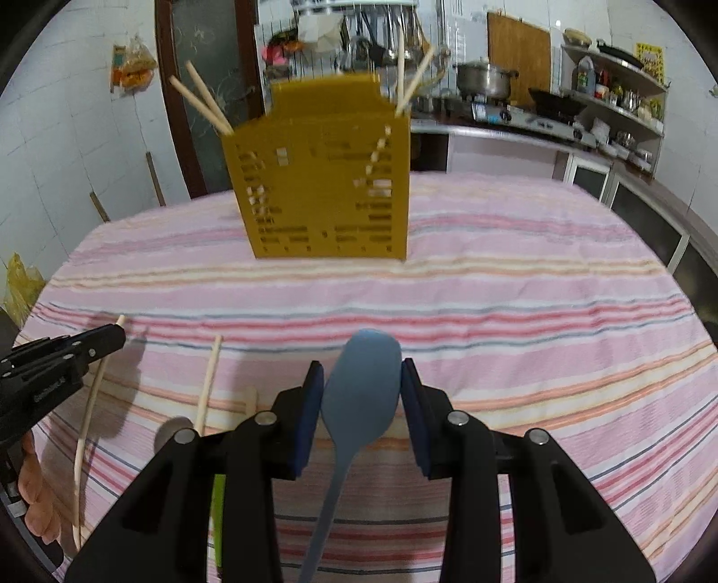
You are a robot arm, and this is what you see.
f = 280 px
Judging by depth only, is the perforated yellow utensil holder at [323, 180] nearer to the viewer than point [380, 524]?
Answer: No.
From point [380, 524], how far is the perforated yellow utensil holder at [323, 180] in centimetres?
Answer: ~23.1 centimetres
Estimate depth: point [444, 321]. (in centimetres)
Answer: Its depth is about 18.9 centimetres.
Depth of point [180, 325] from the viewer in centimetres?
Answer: Depth: 20.1 centimetres.
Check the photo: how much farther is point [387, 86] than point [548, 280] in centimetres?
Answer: 86.5 centimetres farther.
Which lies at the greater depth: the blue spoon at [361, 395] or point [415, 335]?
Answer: Point [415, 335], I'd say.
